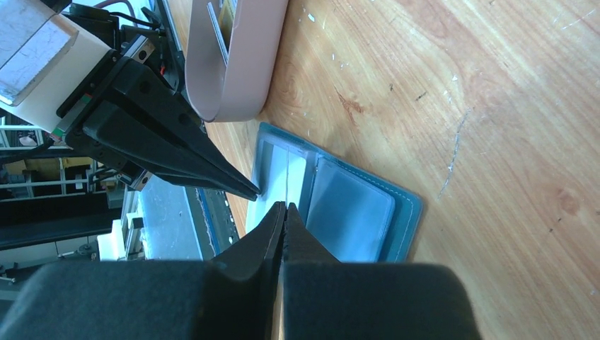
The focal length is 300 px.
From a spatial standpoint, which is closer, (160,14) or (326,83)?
(326,83)

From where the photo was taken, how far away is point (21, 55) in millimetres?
122

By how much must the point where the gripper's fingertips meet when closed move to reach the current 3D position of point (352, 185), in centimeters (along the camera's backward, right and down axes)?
(-2.8, 3.8, -0.9)

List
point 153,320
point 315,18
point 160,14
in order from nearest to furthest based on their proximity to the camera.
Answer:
1. point 153,320
2. point 315,18
3. point 160,14

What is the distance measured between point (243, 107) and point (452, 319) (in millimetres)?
234

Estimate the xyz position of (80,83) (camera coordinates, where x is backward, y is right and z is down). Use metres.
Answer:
(-0.170, -0.122, -0.048)

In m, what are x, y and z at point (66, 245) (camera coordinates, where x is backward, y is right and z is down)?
(-3.751, -2.878, 0.958)

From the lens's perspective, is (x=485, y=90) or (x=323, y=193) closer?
(x=485, y=90)

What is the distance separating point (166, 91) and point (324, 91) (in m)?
0.101

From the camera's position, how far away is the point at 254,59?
0.227m

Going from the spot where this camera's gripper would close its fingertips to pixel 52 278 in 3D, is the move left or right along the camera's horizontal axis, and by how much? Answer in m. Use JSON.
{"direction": "left", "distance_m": 0.021}

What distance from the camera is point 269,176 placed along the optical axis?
0.232 metres

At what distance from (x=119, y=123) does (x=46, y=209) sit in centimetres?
513.0

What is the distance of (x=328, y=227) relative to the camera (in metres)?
0.195

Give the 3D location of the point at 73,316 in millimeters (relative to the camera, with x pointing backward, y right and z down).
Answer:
(-30, -22, 15)

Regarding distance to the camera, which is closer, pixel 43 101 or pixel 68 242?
pixel 43 101

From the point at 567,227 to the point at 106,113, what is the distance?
0.710 feet

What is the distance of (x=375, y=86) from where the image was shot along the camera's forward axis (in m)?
0.170

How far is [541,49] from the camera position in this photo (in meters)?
0.109

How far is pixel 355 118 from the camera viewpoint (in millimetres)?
183

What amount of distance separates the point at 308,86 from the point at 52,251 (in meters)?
4.658

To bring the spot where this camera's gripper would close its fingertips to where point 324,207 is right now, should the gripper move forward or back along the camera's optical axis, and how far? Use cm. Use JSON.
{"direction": "forward", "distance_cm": 4.8}

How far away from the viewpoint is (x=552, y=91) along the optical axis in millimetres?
107

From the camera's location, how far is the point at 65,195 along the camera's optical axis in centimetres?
447.6

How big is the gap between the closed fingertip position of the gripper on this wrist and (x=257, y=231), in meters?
0.048

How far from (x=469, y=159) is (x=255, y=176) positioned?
0.160m

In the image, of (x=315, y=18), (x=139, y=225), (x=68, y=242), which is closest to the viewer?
(x=315, y=18)
